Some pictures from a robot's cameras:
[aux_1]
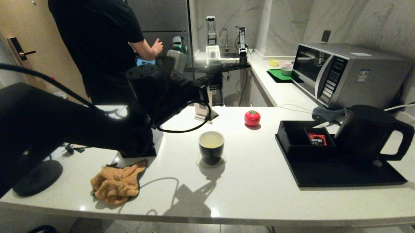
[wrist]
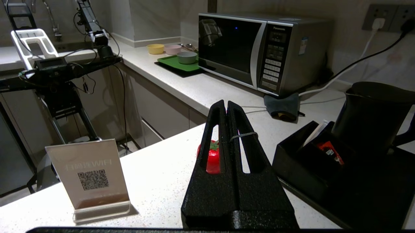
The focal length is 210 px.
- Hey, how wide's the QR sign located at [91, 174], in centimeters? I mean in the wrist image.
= 10.1
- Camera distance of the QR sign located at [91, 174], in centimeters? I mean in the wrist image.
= 36.3
